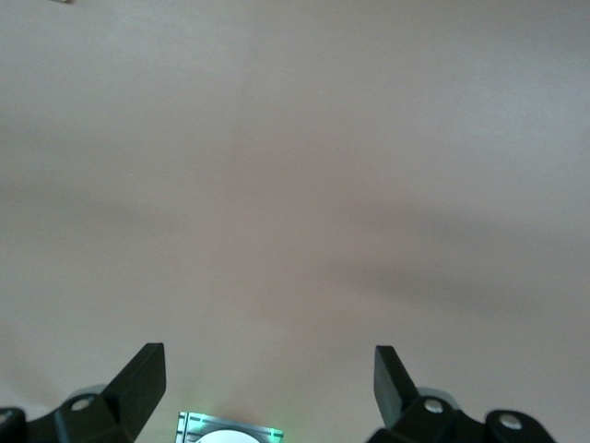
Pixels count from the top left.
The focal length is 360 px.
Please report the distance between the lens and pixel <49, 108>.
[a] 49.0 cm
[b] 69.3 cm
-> a
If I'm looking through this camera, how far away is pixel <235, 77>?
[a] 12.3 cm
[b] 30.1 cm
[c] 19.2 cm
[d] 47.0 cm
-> d
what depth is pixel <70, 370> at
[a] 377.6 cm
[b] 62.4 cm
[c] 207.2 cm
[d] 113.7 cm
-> b
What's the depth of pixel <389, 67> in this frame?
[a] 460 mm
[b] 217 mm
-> a
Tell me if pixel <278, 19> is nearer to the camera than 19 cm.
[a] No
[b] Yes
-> a
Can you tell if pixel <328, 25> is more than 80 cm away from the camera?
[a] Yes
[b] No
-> b
